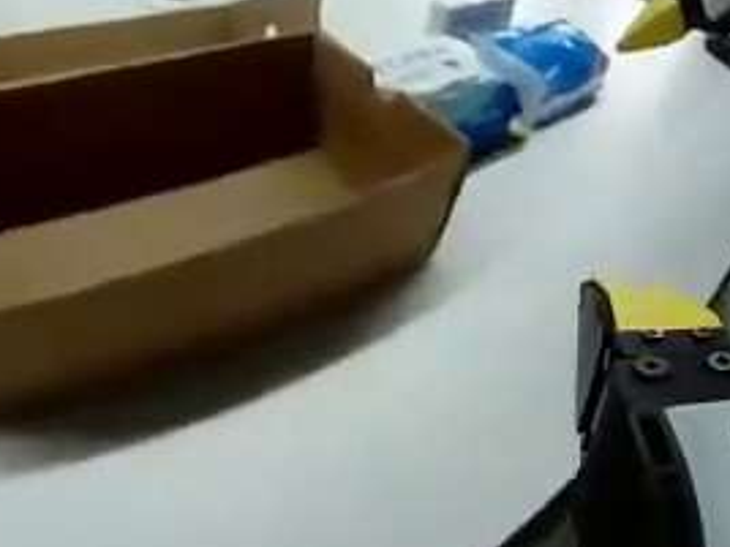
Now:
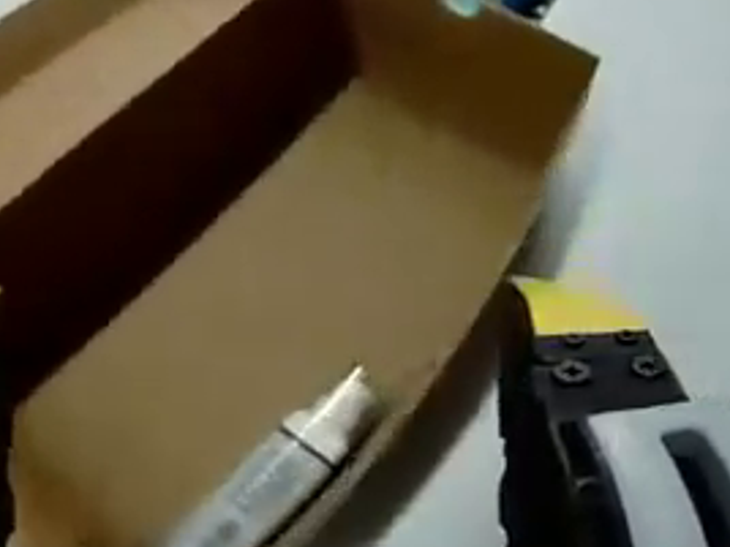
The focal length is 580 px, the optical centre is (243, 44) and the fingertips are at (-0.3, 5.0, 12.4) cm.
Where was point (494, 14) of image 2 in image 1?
[407, 104]
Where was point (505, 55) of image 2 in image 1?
[401, 136]
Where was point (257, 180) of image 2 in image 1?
[202, 183]
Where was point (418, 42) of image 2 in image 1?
[352, 121]
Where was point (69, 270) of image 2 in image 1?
[24, 173]
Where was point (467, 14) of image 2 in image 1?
[387, 100]
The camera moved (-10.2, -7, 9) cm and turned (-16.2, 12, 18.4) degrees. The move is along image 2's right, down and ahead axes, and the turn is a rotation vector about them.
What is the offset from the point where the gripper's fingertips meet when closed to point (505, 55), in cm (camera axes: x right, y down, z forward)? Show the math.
Match in image 1: (401, 136)
Lens distortion: significant, but it mostly cancels in the depth
Without the rotation = (401, 136) rotated by (16.2, -12, -18.4) degrees = (272, -61)
Disparity in x = 272 - 505 = -233 px
Pixels from centre = 272 - 243 = 29 px
Depth = (focal length * move right - pixels from centre * move ahead) / disparity = (580 * (-10.2) - 29 * 9) / (-233) = (-5916 - 261) / (-233) = -6177 / (-233) = 26.5 cm
Right of the camera ≈ 12.9 cm
Down from the camera ≈ 0.6 cm
From the fingertips = (right, down, depth) - fingertips = (12.9, 0.6, 26.5) - (-0.3, 5.0, 12.4) = (13.2, -4.4, 14.1) cm
Between the fingers? no
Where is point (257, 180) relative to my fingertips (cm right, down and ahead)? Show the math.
Match in image 1: (202, 183)
Lens distortion: small
Without the rotation = (202, 183) rotated by (16.2, -12, -18.4) degrees = (101, 46)
Disparity in x = 101 - 257 = -156 px
Pixels from centre = 101 - 243 = -142 px
Depth = (focal length * move right - pixels from centre * move ahead) / disparity = (580 * (-10.2) - (-142) * 9) / (-156) = (-5916 - (-1278)) / (-156) = -4638 / (-156) = 29.7 cm
Right of the camera ≈ 0.7 cm
Down from the camera ≈ 7.2 cm
From the fingertips = (right, down, depth) - fingertips = (0.7, 7.2, 29.7) - (-0.3, 5.0, 12.4) = (1.0, 2.2, 17.3) cm
Between the fingers? no
